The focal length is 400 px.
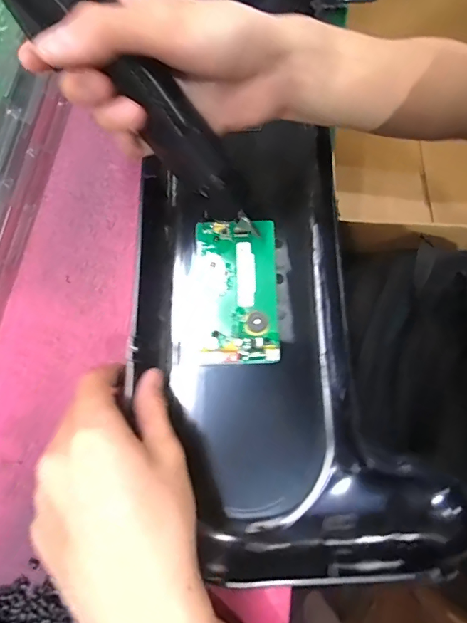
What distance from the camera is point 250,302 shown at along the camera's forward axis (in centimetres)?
29.9

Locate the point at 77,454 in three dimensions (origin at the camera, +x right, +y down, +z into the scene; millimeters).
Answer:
(-72, 64, 211)

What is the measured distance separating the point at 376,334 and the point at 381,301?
45 millimetres

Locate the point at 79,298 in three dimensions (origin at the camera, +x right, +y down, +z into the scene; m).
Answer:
(-0.115, -0.013, 0.317)

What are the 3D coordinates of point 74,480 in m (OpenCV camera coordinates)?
(-0.073, 0.076, 0.211)

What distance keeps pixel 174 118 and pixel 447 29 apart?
0.888m

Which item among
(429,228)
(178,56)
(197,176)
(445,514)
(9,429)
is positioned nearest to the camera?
(178,56)

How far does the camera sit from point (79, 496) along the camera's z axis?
210mm

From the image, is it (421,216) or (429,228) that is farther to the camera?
(421,216)

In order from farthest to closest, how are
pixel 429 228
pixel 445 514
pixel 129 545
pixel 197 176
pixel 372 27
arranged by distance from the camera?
pixel 372 27 → pixel 429 228 → pixel 445 514 → pixel 197 176 → pixel 129 545

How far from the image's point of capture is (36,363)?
31.1cm

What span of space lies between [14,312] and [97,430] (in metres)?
0.153

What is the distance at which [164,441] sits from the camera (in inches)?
9.61

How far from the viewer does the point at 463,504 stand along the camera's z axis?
0.859ft

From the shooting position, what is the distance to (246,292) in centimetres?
30.1

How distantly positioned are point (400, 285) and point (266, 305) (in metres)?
0.298

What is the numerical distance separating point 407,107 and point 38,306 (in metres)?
0.311

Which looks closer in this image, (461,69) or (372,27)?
(461,69)

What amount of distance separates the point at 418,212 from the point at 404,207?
0.105 ft

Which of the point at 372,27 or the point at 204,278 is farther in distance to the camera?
the point at 372,27

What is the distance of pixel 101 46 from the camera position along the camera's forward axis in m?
0.164

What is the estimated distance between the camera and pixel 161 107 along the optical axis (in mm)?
207

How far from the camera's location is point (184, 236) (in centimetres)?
30.4
